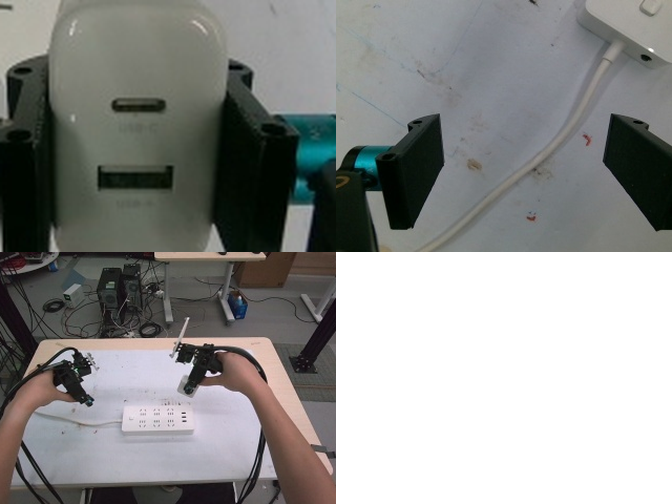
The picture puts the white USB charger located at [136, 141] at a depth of 9.5 centimeters.
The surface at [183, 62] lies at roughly 9.0 centimeters from the camera.
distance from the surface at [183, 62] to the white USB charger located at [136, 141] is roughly 1.7 centimeters
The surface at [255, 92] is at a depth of 28.6 centimeters.
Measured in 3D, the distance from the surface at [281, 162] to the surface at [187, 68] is 2.2 centimeters.
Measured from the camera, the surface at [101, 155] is 9.5 centimeters away.
